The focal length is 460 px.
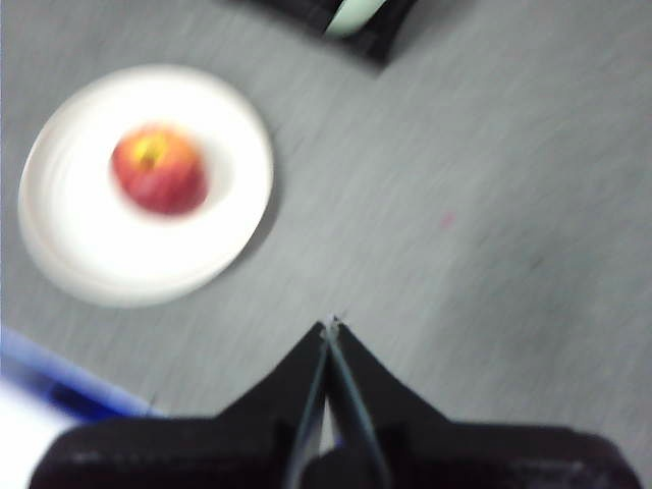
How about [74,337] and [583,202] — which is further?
[583,202]

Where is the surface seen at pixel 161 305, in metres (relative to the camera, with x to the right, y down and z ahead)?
(-0.143, 0.051, 0.382)

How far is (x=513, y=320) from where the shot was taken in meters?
0.400

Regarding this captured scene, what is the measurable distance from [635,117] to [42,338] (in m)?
0.592

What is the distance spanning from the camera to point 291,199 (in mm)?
421

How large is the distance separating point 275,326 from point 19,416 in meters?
0.202

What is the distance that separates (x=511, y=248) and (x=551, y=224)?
0.047m

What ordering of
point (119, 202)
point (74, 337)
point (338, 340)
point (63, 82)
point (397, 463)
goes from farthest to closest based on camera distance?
point (63, 82) → point (119, 202) → point (74, 337) → point (338, 340) → point (397, 463)

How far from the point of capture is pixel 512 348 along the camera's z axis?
1.288ft

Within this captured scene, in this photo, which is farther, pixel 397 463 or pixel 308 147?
pixel 308 147

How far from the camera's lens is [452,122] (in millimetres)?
458

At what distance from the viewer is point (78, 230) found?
0.386 metres

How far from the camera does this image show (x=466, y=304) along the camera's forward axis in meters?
0.402

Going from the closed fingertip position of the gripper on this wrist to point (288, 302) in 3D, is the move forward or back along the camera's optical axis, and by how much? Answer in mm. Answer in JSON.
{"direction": "forward", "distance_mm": 258}

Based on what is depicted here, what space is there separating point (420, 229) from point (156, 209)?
226mm

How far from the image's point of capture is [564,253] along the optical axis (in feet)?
1.389

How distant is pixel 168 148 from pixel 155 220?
2.97 inches

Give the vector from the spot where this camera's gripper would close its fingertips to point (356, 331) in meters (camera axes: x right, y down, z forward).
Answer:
(0.019, 0.049, 0.254)

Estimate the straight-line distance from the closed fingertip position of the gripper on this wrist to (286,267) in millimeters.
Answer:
270

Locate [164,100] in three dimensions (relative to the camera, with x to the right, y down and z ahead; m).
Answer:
(-0.157, -0.132, 0.426)

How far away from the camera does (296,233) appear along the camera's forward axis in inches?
16.16

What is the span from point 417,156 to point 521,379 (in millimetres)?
220

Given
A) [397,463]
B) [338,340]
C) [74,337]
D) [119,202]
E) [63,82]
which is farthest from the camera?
[63,82]

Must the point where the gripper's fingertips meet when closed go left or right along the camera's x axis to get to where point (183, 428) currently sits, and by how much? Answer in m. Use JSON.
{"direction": "left", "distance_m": 0.018}

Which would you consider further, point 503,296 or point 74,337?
point 503,296

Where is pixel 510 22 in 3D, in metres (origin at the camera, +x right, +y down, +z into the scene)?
(0.192, -0.239, 0.501)

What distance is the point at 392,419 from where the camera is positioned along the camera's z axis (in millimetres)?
80
